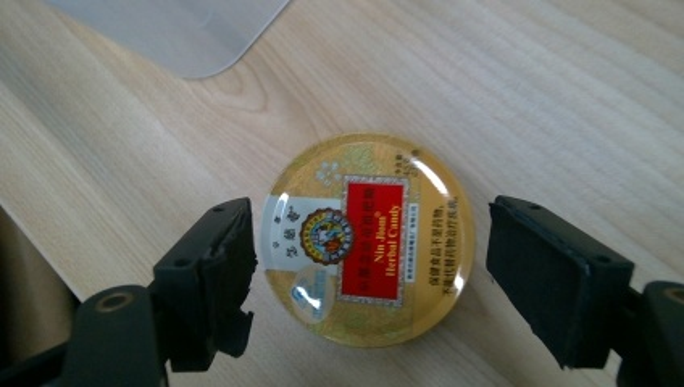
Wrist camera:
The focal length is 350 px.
Q1. Looking at this photo, what's the depth of the round tin at 367,241?
A1. approx. 11.2 cm

Q2. Quick one: the spot at pixel 467,41 or the spot at pixel 384,295, which is farther out from the camera?
A2. the spot at pixel 467,41

Q3. Guess how far the spot at pixel 394,144 is from the lens.
A3. approx. 11.4 cm

Q4. The spot at pixel 210,197 is how far from the camera?
A4. approx. 14.6 cm

Q5. The spot at pixel 107,221 is further than the spot at pixel 478,150 by how much?
A5. approx. 2.4 cm

Q6. Estimate the camera's range to the spot at pixel 141,236.
A6. approx. 15.1 cm

